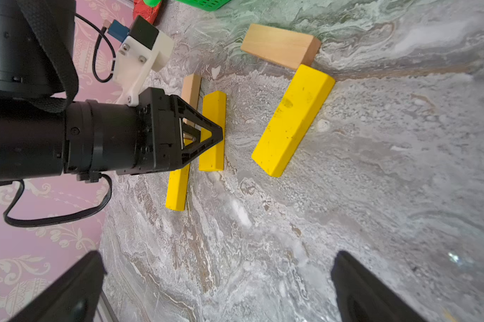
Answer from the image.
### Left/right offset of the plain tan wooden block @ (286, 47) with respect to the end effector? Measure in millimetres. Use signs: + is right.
64

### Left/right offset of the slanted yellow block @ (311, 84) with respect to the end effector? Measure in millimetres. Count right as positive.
77

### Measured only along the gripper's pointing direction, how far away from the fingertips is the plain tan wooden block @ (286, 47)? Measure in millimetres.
166

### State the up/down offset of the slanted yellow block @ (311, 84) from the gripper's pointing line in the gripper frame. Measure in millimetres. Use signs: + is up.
34

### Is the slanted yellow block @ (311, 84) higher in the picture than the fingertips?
yes

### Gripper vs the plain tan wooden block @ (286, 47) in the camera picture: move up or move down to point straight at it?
up

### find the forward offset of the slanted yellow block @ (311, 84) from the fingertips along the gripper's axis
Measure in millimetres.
125

